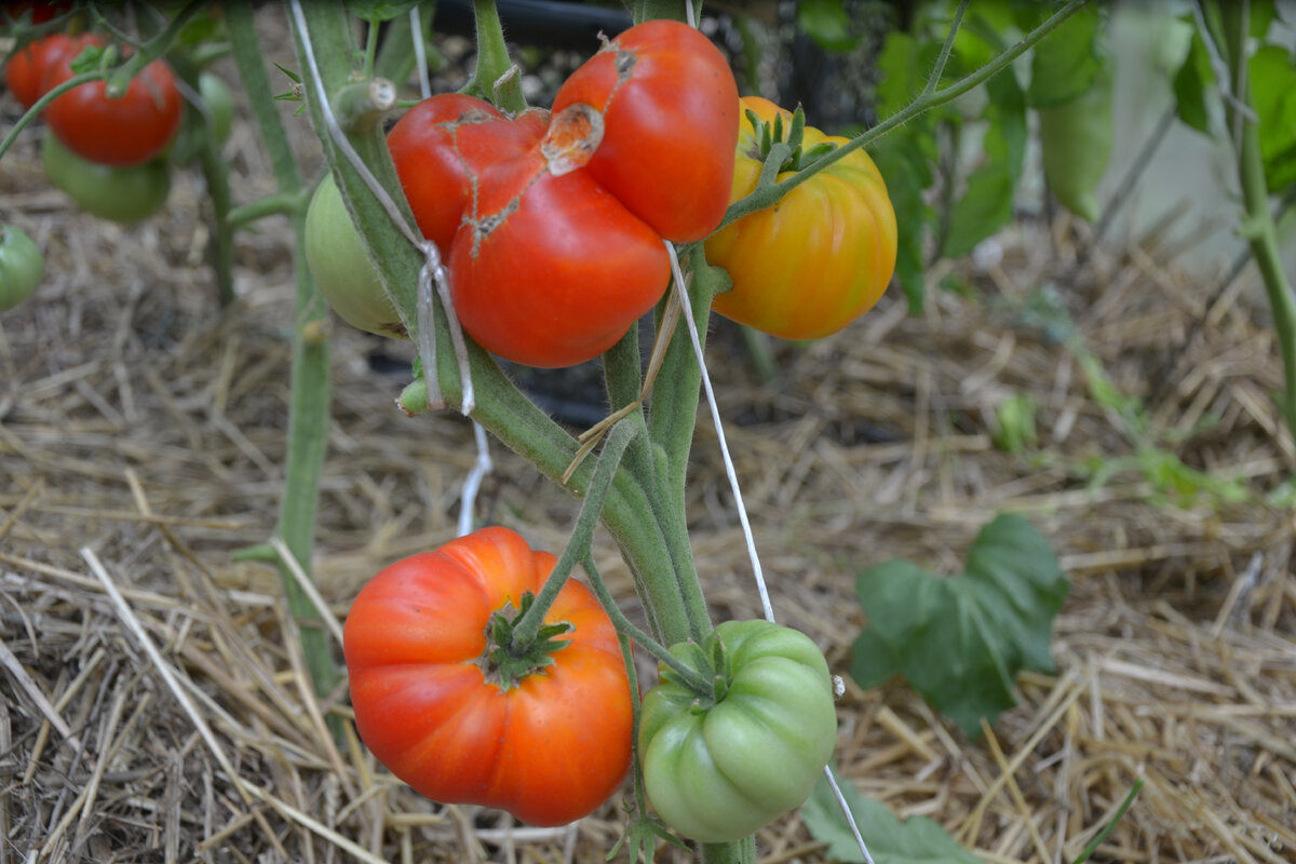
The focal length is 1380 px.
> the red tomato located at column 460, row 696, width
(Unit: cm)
The red tomato located at column 460, row 696: about 9.3 cm.
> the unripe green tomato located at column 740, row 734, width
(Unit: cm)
The unripe green tomato located at column 740, row 734: about 6.5 cm.
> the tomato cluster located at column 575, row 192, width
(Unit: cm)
The tomato cluster located at column 575, row 192: about 9.8 cm.
